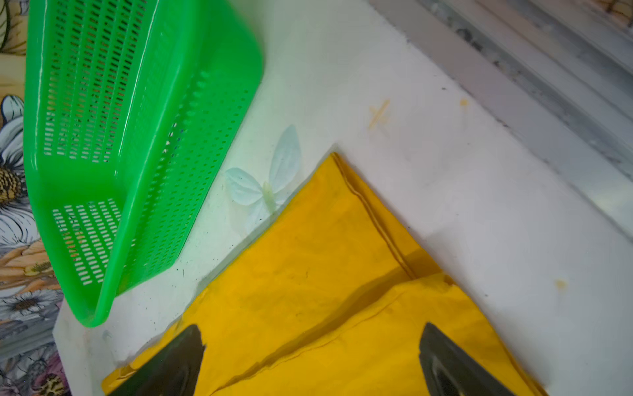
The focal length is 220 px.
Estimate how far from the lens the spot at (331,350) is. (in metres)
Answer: Depth: 0.199 metres.
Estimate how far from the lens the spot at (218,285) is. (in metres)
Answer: Depth: 0.247 metres.
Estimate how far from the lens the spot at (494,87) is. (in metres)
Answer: Depth: 0.140 metres.
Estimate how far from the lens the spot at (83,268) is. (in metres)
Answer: Depth: 0.282 metres.
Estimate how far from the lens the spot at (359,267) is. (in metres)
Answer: Depth: 0.181 metres.
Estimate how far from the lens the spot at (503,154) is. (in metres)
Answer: Depth: 0.135 metres.
